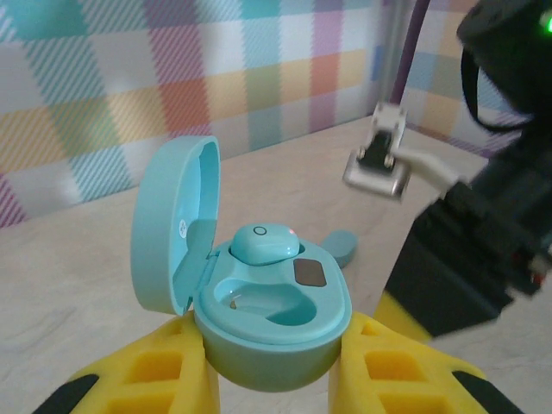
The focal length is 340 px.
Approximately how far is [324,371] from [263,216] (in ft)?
1.554

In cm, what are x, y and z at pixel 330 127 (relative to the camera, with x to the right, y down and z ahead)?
(15.6, -21.2, 88.9)

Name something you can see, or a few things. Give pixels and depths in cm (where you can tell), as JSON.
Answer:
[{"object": "seated earbud", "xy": [264, 242], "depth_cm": 9.7}, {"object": "lid", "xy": [168, 222], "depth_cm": 6.1}, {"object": "charging case", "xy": [278, 321]}, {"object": "empty well", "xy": [257, 303], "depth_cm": 8.6}]

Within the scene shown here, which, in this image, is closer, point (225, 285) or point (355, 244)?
point (225, 285)

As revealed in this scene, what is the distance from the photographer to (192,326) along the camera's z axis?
77 mm

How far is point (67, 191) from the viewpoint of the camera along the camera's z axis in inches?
22.62

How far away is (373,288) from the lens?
422 mm

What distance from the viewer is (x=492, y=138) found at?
75.4cm

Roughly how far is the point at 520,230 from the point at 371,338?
0.440ft

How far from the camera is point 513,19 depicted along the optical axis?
0.154 metres

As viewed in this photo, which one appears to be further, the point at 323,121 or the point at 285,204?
the point at 323,121

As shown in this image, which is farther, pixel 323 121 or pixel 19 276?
pixel 323 121

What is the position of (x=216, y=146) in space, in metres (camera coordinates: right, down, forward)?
(-0.016, -0.018, 0.098)

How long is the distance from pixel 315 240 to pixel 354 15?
573 mm

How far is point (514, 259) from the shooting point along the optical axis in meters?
0.170

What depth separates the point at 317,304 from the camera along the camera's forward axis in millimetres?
79

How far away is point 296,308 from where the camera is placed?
84 millimetres

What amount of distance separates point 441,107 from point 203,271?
0.896 metres
